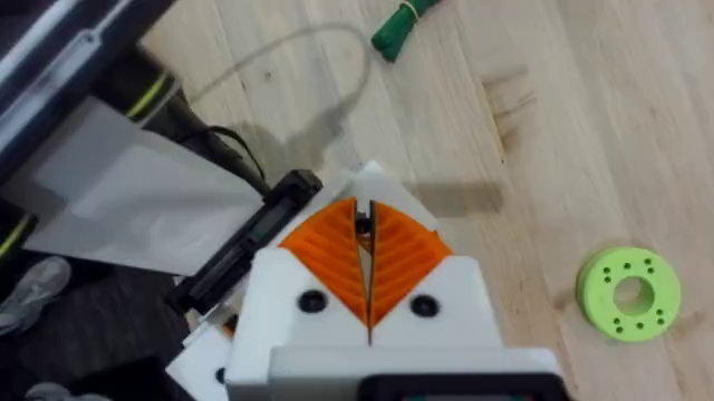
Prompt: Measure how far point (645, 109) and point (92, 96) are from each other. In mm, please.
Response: 456 millimetres

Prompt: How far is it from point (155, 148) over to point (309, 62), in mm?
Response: 285 millimetres

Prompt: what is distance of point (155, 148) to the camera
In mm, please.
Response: 153 millimetres

